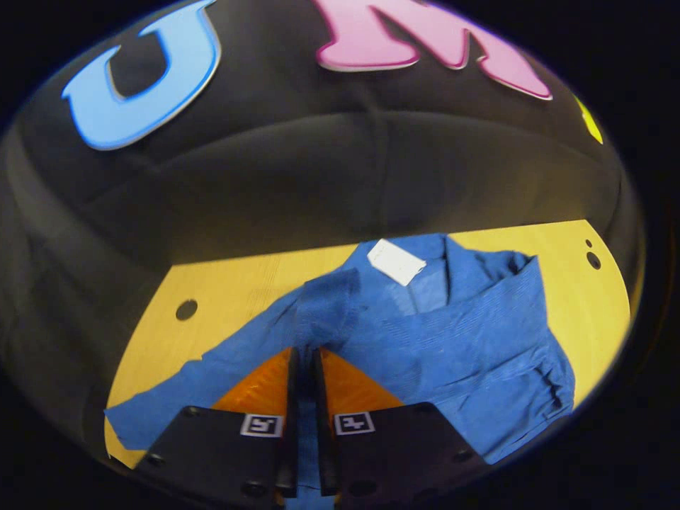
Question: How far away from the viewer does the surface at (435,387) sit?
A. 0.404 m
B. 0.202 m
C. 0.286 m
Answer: B

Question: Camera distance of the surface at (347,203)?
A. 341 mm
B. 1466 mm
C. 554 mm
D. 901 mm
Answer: A

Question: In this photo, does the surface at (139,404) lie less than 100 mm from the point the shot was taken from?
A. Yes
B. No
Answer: B

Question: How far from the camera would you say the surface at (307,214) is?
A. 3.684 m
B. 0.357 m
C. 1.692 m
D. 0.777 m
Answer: B

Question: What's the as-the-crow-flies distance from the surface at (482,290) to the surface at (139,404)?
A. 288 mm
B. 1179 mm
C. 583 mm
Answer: C

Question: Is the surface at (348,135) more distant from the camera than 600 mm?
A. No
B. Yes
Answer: A

